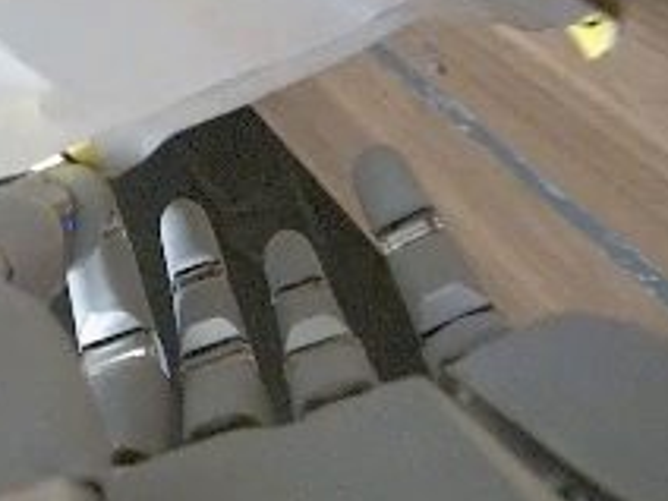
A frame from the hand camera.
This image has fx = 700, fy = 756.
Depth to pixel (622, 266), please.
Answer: 38.6 cm
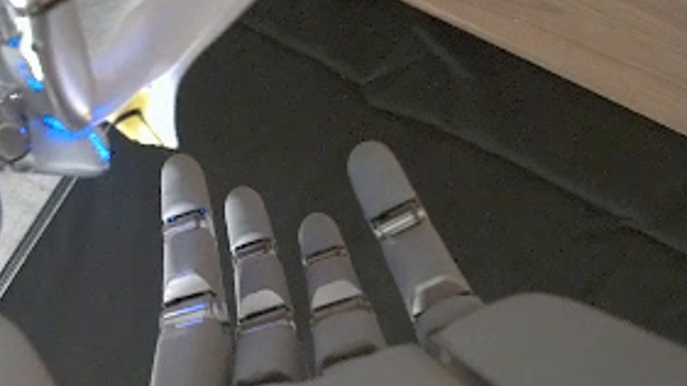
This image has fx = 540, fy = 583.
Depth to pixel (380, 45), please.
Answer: 70.5 cm
